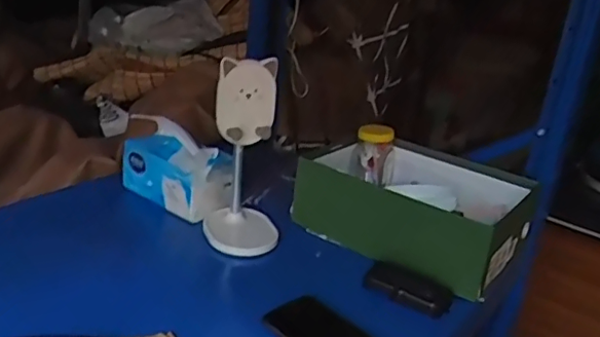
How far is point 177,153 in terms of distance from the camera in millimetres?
872

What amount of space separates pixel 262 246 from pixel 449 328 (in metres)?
0.27

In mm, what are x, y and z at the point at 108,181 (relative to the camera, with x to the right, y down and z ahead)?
(-342, 23, 1049)

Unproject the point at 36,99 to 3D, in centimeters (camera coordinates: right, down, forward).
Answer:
(-66.8, -17.6, 149.2)

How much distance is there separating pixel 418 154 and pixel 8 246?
0.65 m

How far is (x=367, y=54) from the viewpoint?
187.4 centimetres

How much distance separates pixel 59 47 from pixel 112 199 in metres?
0.87

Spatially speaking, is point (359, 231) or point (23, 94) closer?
point (359, 231)

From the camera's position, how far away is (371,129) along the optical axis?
97.0 cm

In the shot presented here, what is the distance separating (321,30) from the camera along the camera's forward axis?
160.1 cm

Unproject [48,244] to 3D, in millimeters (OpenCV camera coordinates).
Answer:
(-381, 115, 893)

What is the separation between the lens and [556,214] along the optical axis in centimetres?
138.8

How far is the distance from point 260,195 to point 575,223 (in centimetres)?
87.3

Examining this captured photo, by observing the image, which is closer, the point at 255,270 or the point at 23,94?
the point at 255,270

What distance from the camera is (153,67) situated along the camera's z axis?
4.622 feet

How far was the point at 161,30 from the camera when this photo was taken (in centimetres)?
155.2

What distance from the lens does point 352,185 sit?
0.81 metres

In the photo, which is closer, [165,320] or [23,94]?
[165,320]

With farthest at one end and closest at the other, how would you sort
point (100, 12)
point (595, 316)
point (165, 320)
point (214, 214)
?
1. point (100, 12)
2. point (595, 316)
3. point (214, 214)
4. point (165, 320)

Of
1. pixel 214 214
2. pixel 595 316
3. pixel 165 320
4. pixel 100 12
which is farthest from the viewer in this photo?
pixel 100 12

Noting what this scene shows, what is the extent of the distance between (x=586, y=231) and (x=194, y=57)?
1011 mm

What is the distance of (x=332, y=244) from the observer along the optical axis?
2.747 feet

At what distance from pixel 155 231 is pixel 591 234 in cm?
102.6
